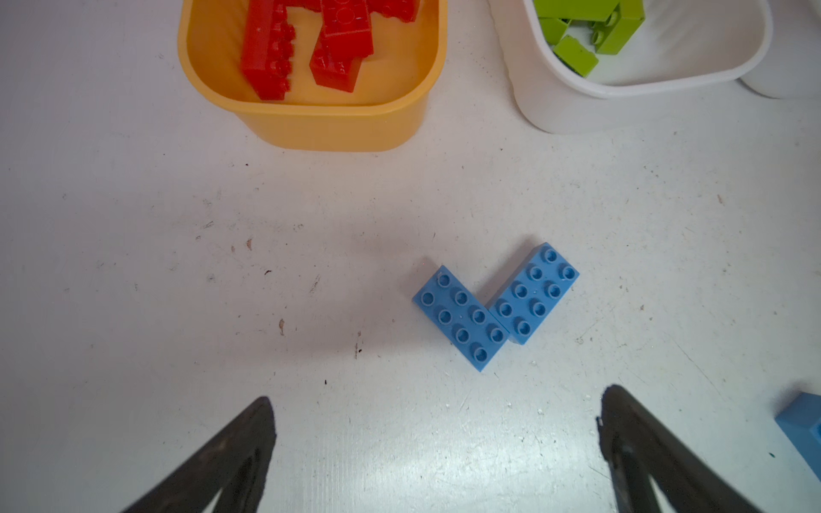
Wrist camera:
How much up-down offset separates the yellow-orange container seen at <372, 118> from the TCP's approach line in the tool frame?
Up 7.7 cm.
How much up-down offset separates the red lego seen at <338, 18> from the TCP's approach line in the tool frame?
Up 13.3 cm.
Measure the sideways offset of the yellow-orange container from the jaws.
Left 2.2 cm.
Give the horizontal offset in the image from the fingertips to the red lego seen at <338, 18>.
Left 4.9 cm.
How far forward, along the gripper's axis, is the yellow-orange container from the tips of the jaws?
12.5 cm.
